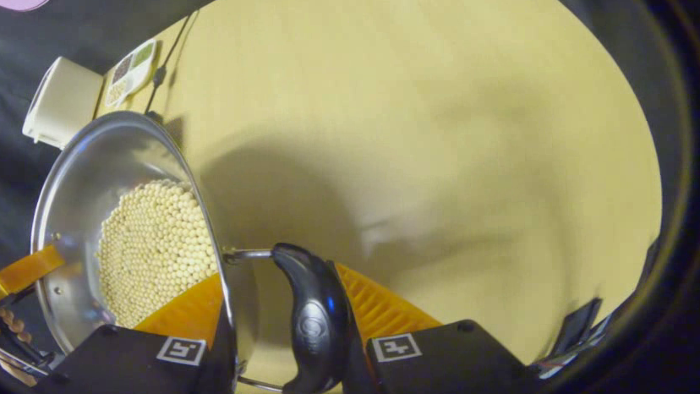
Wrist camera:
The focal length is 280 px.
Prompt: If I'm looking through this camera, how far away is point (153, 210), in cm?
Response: 18.5 centimetres

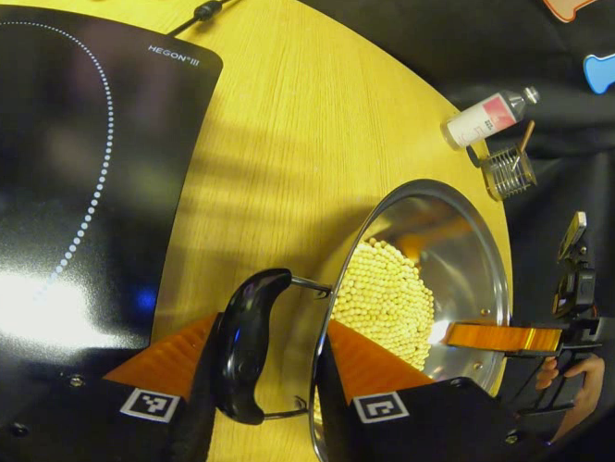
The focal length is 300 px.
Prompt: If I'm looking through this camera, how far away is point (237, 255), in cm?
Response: 17.7 centimetres

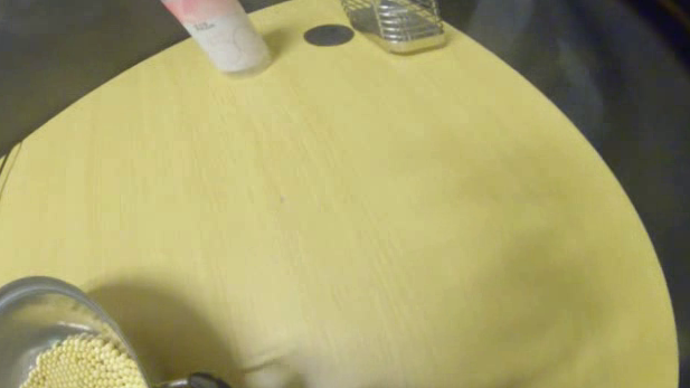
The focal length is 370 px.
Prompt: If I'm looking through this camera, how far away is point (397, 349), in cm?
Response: 20.0 centimetres

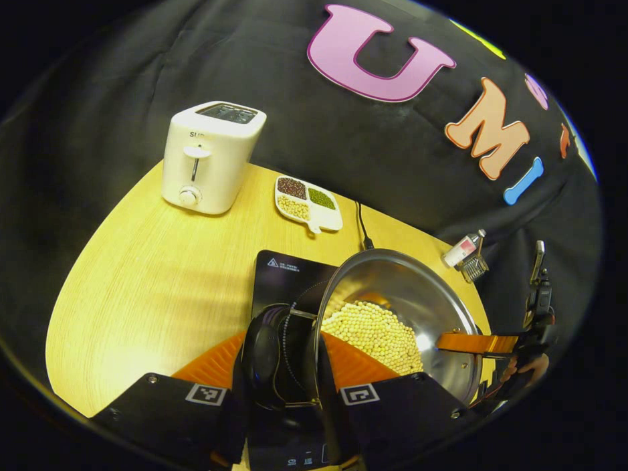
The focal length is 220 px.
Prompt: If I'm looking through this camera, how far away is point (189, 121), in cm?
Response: 18.8 centimetres

